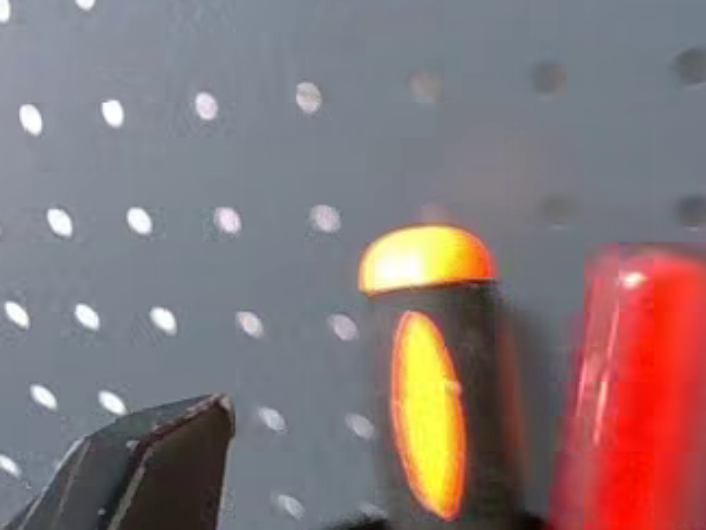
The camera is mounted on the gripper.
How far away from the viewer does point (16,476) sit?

About 261 mm

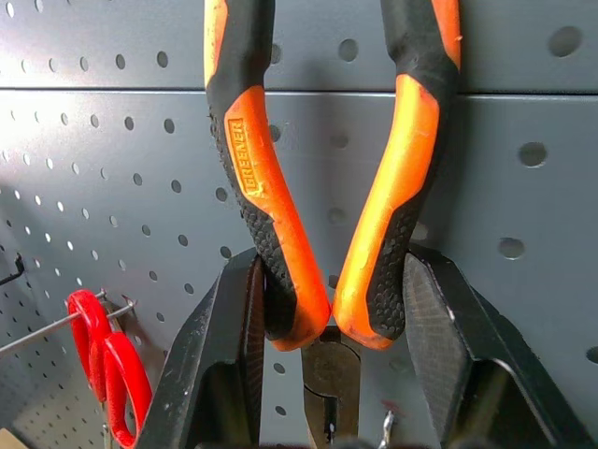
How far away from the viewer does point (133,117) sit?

About 147 mm

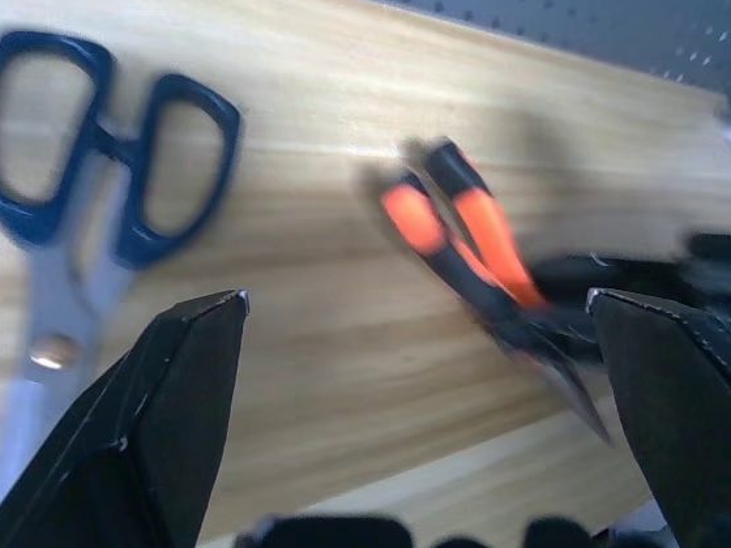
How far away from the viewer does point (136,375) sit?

About 71 mm

